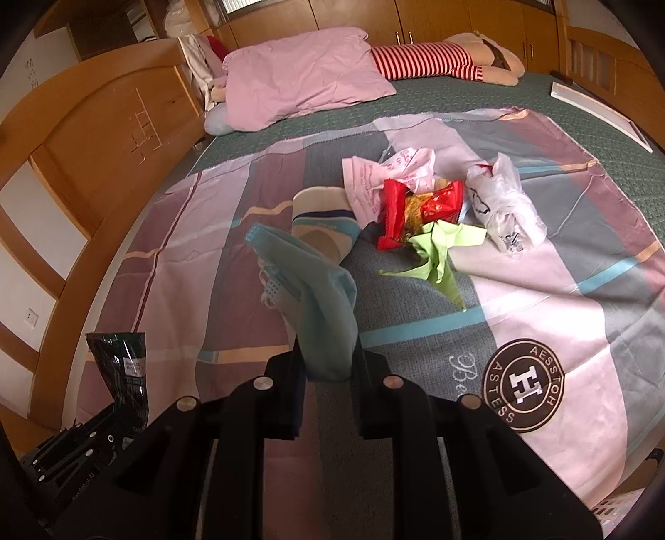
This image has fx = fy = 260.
Query: Determine whether the soft blue face mask near <316, 291> is positioned at a distance of less than 79 millimetres from the camera.
Result: No.
Query: Pixel <263, 148> closer than 1000 millimetres to the lens?
Result: Yes.
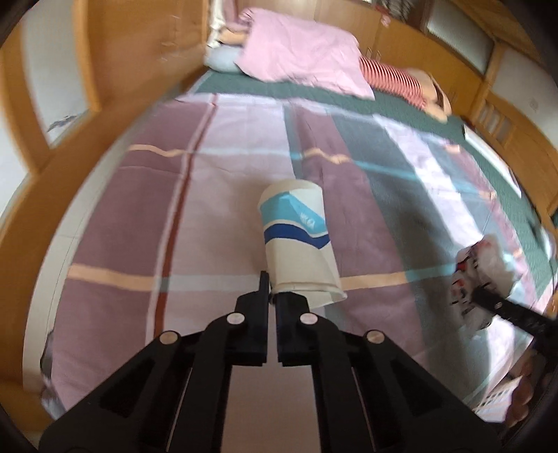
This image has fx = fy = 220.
Query: Determine whether the white paper cup near <300, 244> is positioned at a distance of less than 300 millimetres from the camera.
Result: Yes.
Query: The green sheet near <243, 87> closer than 800 millimetres to the lens?
Result: Yes.
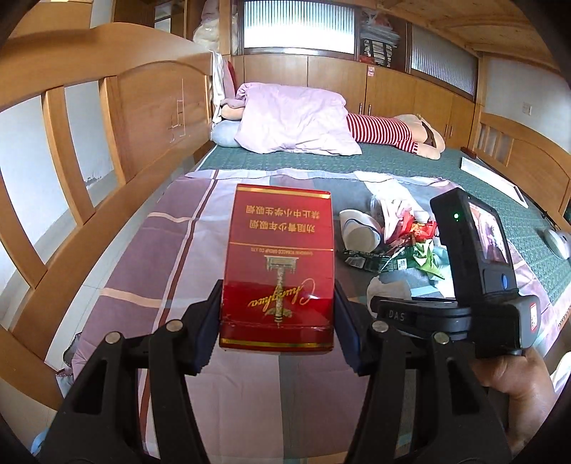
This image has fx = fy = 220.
Query: Determine whether pixel <211, 326> is positioned at a distance of less than 60 millimetres from the camera.
Result: No.
Query: The red box near <279, 263> closer than 50 millimetres to the lens?
Result: No.
